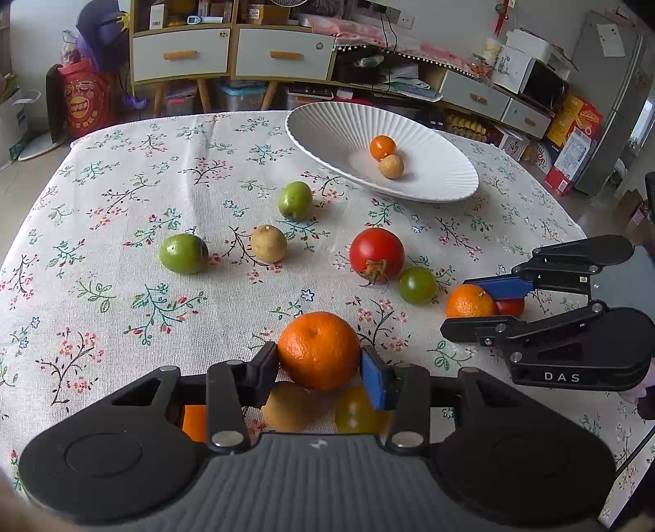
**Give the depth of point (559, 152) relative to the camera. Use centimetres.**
138.7 centimetres

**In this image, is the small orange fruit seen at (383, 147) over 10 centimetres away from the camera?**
Yes

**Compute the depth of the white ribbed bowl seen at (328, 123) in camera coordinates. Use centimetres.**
31.8 centimetres

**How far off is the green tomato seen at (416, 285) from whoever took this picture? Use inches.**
7.8 inches

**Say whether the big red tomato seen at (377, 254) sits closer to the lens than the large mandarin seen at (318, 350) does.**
No

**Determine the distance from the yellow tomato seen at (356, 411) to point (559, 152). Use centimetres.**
218.5 centimetres

